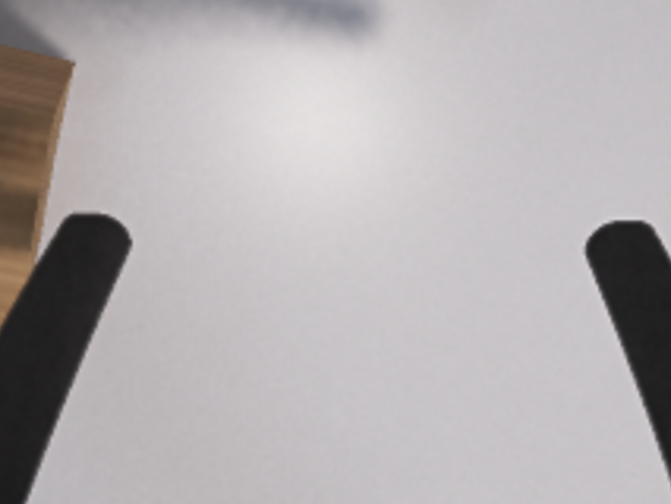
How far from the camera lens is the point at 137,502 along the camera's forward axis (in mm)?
203

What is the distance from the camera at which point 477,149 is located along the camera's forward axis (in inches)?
6.97

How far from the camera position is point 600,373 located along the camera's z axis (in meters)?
0.246

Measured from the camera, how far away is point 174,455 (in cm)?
19.7

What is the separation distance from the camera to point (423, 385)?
0.704ft

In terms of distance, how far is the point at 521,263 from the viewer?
203 mm
